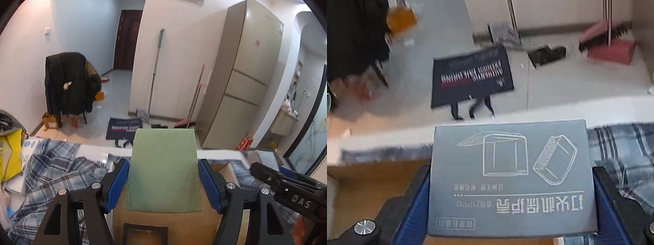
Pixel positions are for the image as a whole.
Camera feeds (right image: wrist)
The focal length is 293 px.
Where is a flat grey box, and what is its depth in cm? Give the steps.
Pixel: (510, 177)
Edge pixels: (430, 182), (592, 177)
Size in pixels = √((592 − 430)² + (182 − 177)²) = 162 px
Real size ≈ 6.1 cm
Distance from the camera = focal length × real size / size in pixels = 293 × 6.1 / 162 = 11.0 cm
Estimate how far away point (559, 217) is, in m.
0.097
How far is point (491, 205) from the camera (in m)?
0.100
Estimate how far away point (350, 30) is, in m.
1.176
